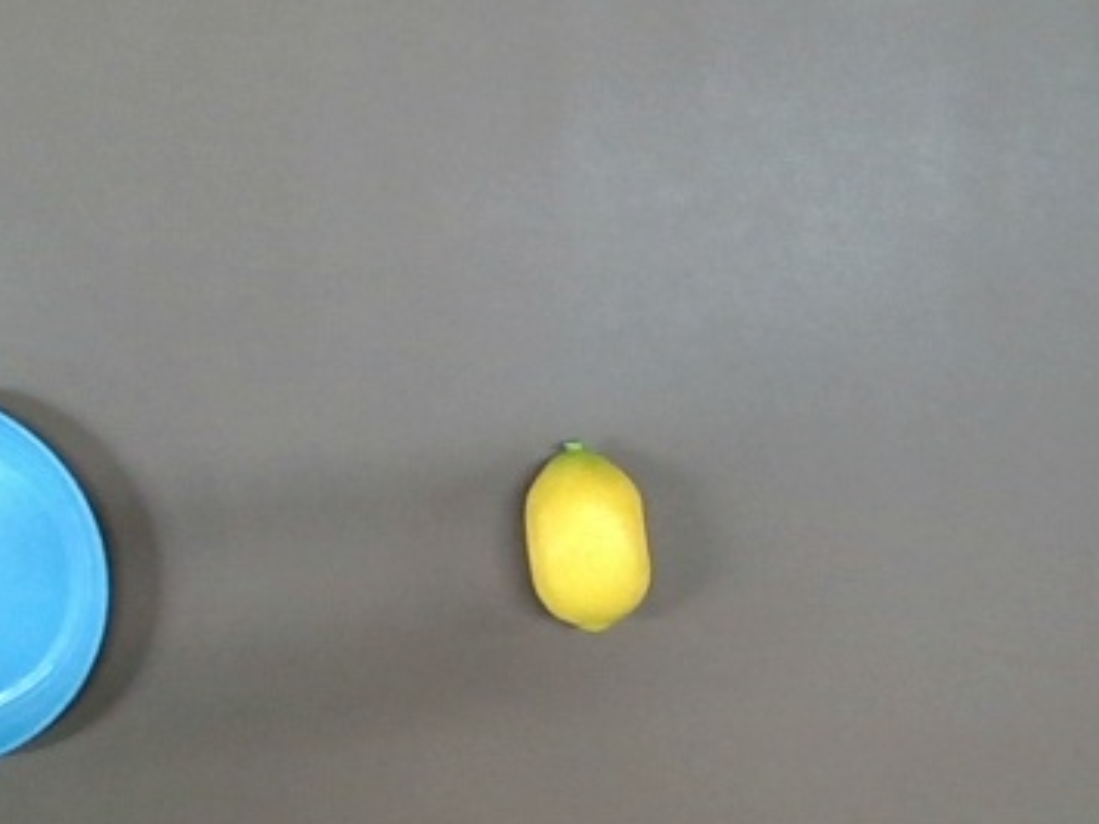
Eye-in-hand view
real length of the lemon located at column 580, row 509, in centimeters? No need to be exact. About 9 centimeters.
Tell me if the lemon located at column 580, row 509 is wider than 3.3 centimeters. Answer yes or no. yes
